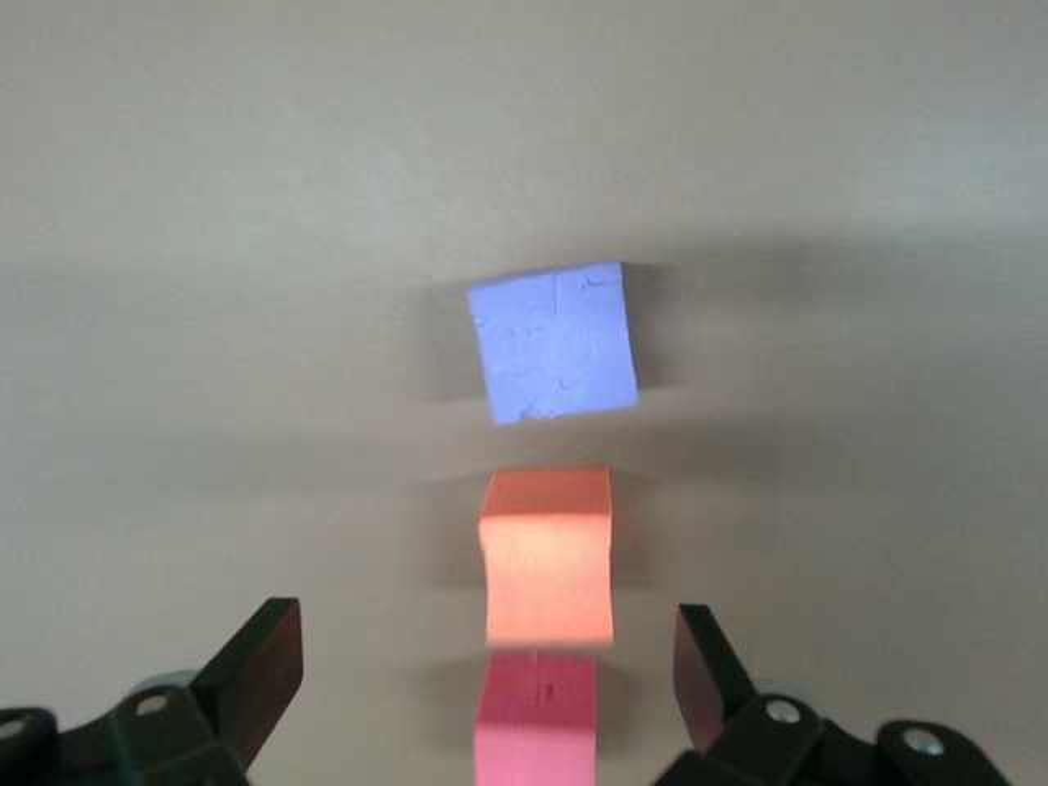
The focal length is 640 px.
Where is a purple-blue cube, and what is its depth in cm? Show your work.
Position in the image: (555, 343)
Opposite edges: (479, 354), (629, 333)
Span in pixels = √((629 - 479)² + (354 - 333)²) = 151 px
Actual span ≈ 6.1 cm
Distance = focal length · actual span / span in pixels = 640 · 6.1 / 151 = 25.9 cm
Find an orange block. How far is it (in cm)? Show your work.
Position in the image: (547, 554)
Opposite edges: (546, 469), (546, 645)
Span in pixels = 645 - 469 = 176 px
Actual span ≈ 8.6 cm
Distance = focal length · actual span / span in pixels = 640 · 8.6 / 176 = 31.3 cm
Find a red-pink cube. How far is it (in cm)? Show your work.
Position in the image: (537, 721)
Opposite edges: (477, 718), (595, 718)
Span in pixels = 595 - 477 = 118 px
Actual span ≈ 5.9 cm
Distance = focal length · actual span / span in pixels = 640 · 5.9 / 118 = 32.0 cm
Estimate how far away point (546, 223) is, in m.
0.30
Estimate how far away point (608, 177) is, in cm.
29.7
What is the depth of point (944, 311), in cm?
29.8
